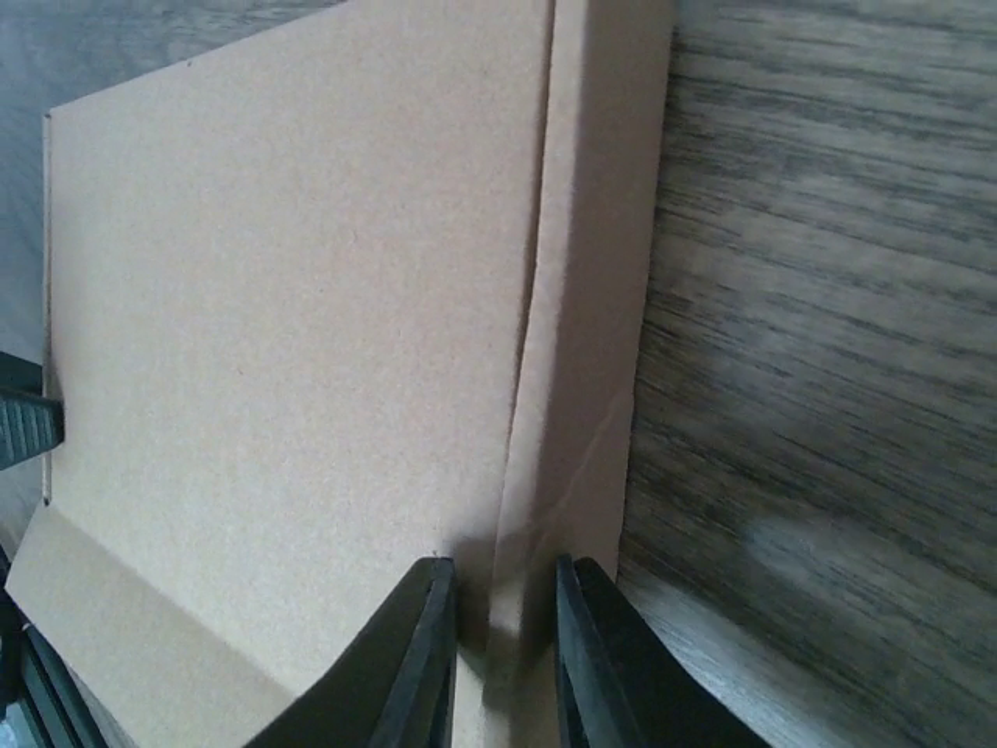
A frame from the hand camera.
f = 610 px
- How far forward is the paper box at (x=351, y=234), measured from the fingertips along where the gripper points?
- 3.6 cm
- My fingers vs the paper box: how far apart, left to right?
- 2.8 cm to the left
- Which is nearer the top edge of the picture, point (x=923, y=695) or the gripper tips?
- The gripper tips
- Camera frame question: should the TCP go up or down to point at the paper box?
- Up
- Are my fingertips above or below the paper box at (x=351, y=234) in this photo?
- Below
